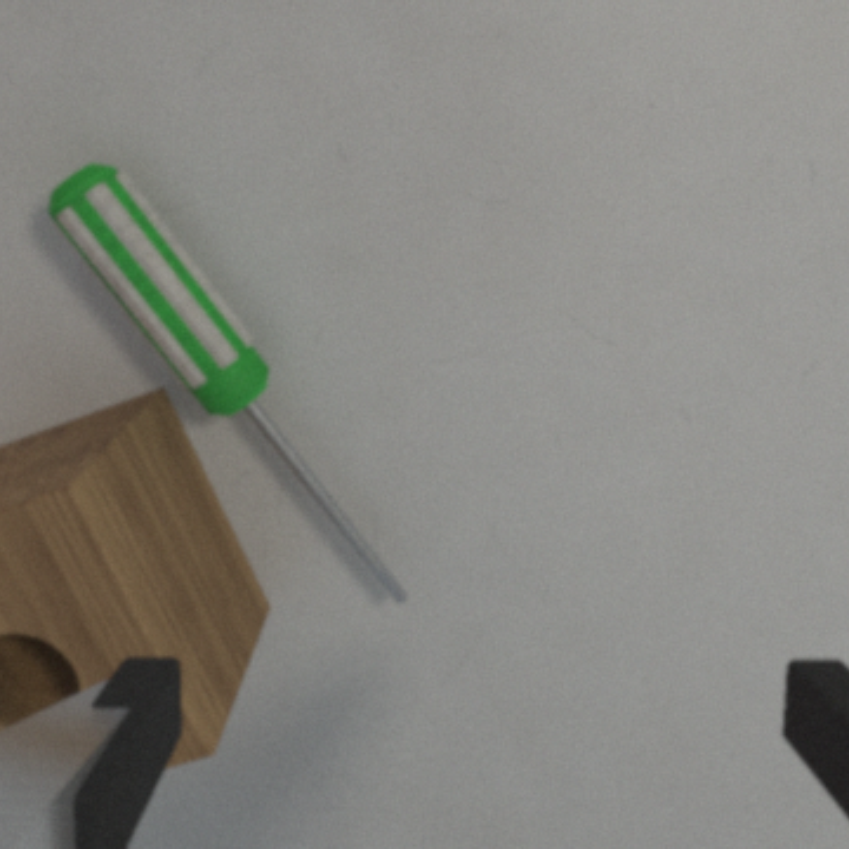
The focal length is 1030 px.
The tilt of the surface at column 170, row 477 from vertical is 0 deg.
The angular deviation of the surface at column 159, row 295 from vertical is 82 deg.
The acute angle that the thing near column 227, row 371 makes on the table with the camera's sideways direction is 55 deg.
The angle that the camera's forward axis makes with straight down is 20 deg.
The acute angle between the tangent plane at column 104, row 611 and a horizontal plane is 0 deg.
